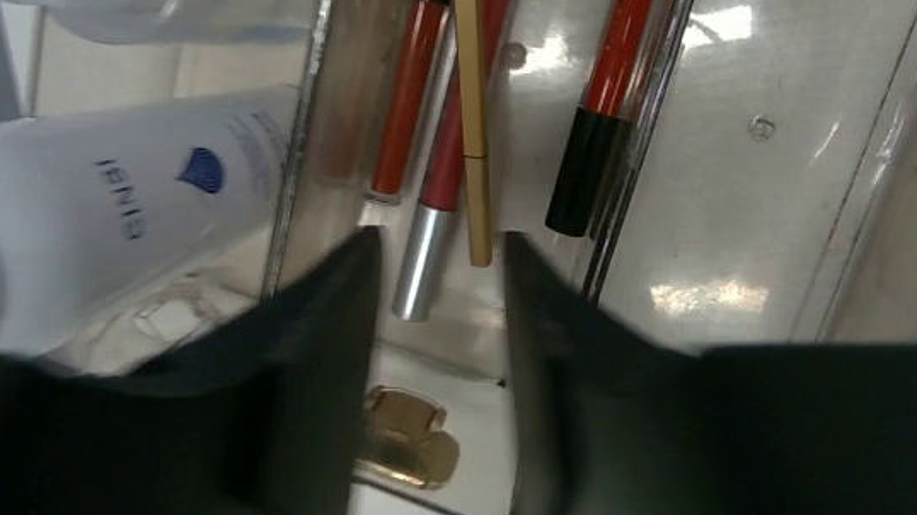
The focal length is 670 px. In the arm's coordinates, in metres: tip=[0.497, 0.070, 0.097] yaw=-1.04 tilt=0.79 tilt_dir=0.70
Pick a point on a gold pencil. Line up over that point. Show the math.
Gold pencil: pixel (483, 225)
Going straight down, the gripper lands at: (483, 201)
Gap right in the image ≈ 0.000 m
Gap up in the image ≈ -0.008 m
Image right, in the arm's axes = (cos(yaw), sin(yaw)) = (cos(-1.04), sin(-1.04)) = (0.506, -0.862)
Image up, in the arm's axes = (-sin(yaw), cos(yaw)) = (0.862, 0.506)
Move = gap right × image right + gap up × image up = 0.000 × (0.506, -0.862) + (-0.008) × (0.862, 0.506) = (-0.007, -0.004) m
New position = tip + move = (0.497, 0.070) + (-0.007, -0.004) = (0.490, 0.066) m
Length of the move = √((-0.007)² + (-0.004)²) = 0.008 m
Lined up already (within 0.02 m)? 0.008 < 0.02, so yes
